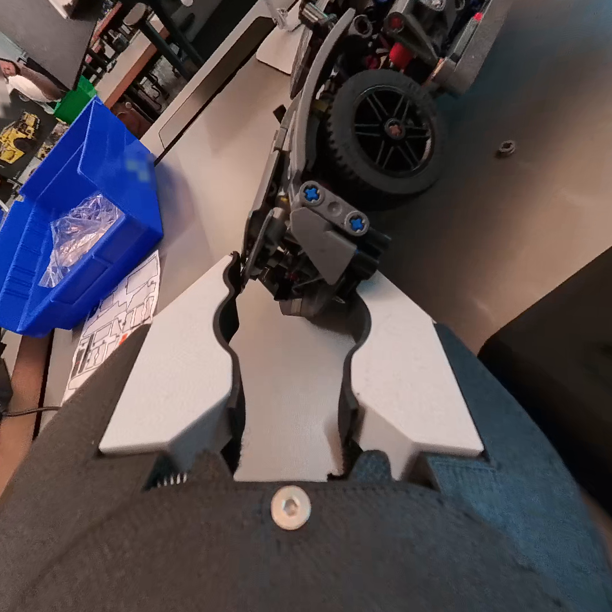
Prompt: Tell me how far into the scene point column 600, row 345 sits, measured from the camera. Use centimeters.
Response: 10.7 cm.

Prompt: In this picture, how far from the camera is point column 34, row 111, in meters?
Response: 1.403 m.

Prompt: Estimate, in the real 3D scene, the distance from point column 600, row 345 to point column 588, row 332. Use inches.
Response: 0.2 in.

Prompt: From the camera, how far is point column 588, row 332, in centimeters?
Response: 11.0 cm.

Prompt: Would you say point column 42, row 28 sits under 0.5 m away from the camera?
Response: Yes.

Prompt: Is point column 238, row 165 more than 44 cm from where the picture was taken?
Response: No.

